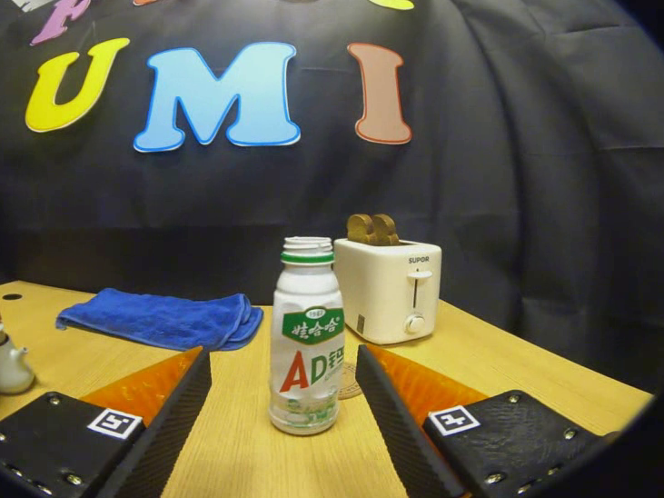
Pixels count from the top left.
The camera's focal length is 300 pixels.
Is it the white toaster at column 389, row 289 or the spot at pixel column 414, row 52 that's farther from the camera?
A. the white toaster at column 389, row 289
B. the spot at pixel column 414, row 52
B. the spot at pixel column 414, row 52

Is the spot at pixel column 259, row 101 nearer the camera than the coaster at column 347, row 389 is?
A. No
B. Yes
A. No

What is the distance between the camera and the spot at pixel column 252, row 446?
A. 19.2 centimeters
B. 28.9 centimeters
A. 19.2 centimeters

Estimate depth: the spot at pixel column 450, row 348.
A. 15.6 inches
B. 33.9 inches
A. 15.6 inches

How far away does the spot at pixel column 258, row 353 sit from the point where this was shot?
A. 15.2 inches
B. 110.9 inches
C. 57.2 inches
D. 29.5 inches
A. 15.2 inches

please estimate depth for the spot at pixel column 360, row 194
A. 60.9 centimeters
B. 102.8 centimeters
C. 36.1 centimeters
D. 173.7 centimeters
A. 60.9 centimeters

